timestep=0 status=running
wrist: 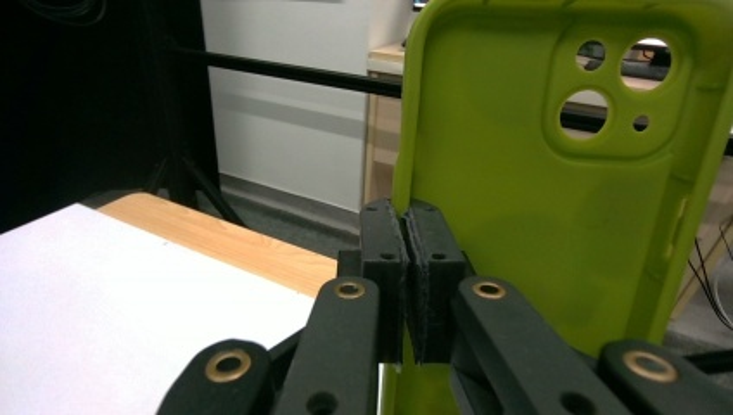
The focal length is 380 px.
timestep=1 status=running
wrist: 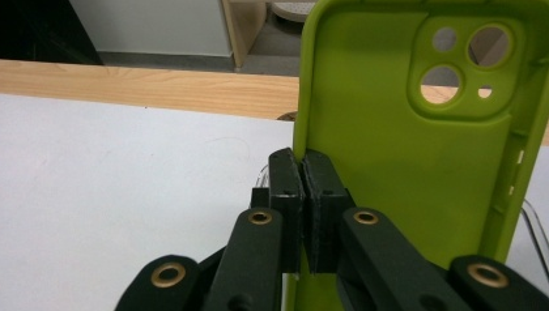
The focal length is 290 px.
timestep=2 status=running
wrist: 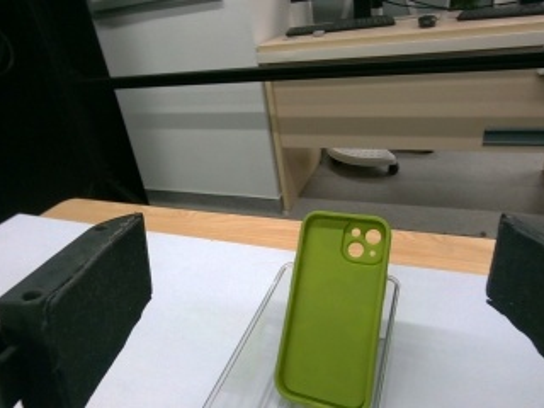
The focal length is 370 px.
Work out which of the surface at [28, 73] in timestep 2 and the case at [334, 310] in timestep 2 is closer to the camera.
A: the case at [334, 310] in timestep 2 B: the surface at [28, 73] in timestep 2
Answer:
A
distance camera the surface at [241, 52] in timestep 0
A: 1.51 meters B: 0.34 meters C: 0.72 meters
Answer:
A
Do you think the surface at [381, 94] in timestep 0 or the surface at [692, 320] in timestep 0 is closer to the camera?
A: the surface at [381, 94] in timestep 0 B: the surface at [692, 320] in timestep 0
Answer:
A
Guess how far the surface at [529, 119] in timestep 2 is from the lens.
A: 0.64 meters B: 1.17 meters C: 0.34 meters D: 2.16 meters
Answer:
B
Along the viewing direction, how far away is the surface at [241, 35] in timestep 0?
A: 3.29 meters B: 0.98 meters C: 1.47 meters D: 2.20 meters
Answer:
C
